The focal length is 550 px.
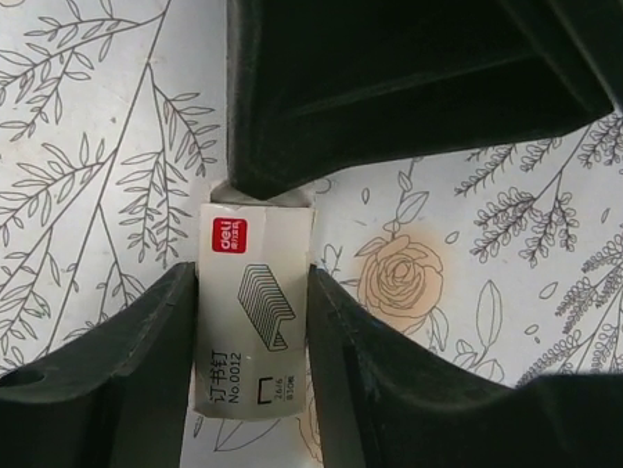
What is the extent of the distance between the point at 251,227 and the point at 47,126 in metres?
0.060

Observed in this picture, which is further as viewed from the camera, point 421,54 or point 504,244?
point 504,244

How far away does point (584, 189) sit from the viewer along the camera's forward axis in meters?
0.174

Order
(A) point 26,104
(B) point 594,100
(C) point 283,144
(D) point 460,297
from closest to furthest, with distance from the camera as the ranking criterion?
1. (B) point 594,100
2. (C) point 283,144
3. (A) point 26,104
4. (D) point 460,297

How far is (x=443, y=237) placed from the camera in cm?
16.5

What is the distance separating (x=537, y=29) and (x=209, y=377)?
10.6 cm

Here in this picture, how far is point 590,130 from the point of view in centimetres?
17.1

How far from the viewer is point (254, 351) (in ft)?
0.446

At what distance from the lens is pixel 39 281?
5.52 inches

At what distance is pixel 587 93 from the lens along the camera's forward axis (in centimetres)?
8.3

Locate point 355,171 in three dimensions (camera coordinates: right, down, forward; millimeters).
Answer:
(12, -18, 157)

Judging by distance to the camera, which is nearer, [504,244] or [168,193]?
[168,193]

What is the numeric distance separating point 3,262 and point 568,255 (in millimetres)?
165

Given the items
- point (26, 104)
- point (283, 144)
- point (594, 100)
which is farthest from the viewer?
point (26, 104)

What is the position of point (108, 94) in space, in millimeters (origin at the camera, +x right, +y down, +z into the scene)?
(-54, -37, 138)

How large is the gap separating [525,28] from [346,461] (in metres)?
0.077

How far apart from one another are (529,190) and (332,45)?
103 mm

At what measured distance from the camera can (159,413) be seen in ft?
0.345

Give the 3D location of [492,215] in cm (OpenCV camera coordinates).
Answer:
(5.3, -0.6, 16.8)

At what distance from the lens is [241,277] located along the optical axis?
13.3 centimetres

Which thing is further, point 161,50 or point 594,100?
point 161,50

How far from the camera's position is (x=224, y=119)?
14.5cm

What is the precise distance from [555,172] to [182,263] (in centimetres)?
11.5
